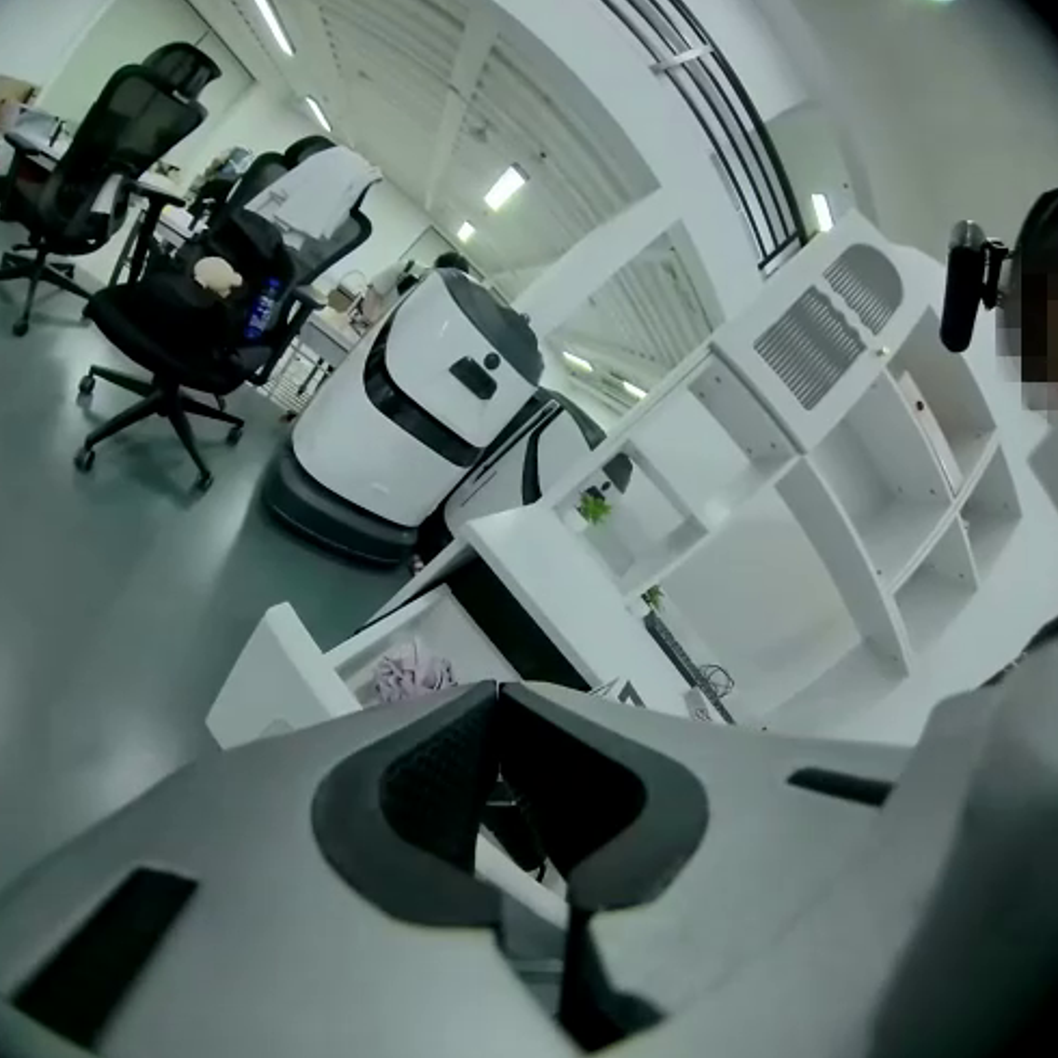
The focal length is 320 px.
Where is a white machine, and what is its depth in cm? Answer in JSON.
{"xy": [430, 387], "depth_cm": 93.8}
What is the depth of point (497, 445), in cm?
150.6
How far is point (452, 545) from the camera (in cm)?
39.9
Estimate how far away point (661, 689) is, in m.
0.48
